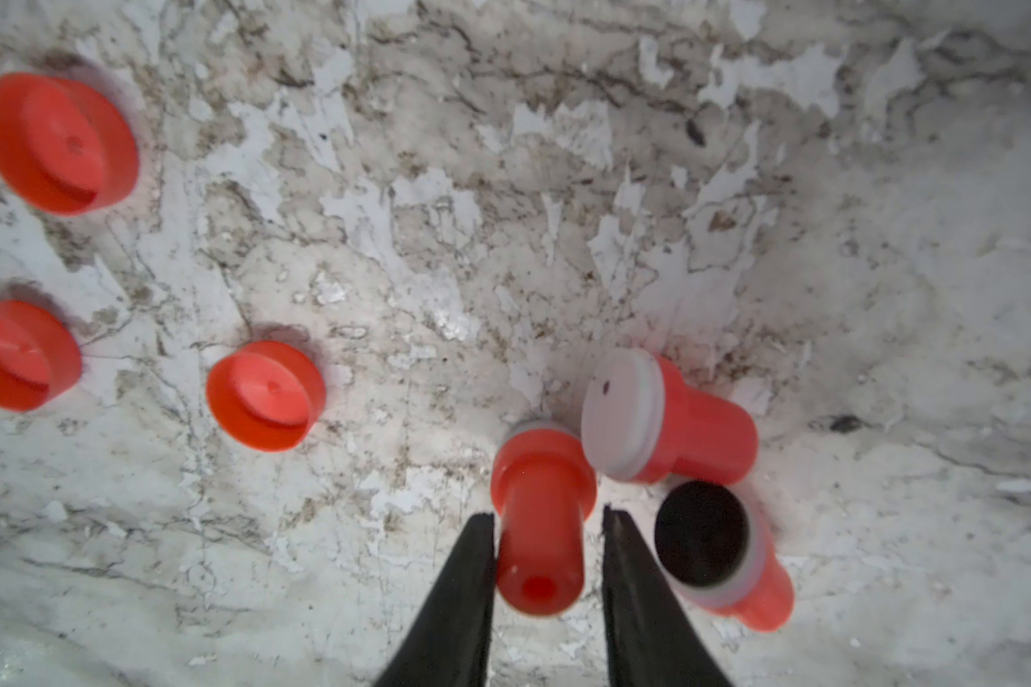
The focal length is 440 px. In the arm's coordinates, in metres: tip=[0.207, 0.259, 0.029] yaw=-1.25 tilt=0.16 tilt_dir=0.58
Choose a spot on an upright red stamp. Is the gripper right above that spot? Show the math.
Upright red stamp: at (537, 555)
Where the gripper would land: (539, 542)
Error right in the picture ≈ 0.000 m
Error up in the picture ≈ 0.010 m (as if seen from straight overhead; perspective puts the point's pixel below the landing spot)
Picture right, in the arm's axes = (cos(yaw), sin(yaw)) = (cos(-1.25), sin(-1.25)) = (0.315, -0.949)
Picture up, in the arm's axes = (-sin(yaw), cos(yaw)) = (0.949, 0.315)
Move = error right · picture right + error up · picture up = 0.000 · (0.315, -0.949) + 0.010 · (0.949, 0.315) = (0.009, 0.003) m
New position = tip + move = (0.207, 0.259) + (0.009, 0.003) = (0.216, 0.262) m
Length of the move = √(0.009² + 0.003²) = 0.009 m
Lined up (within 0.02 m)? 0.009 < 0.02, so yes
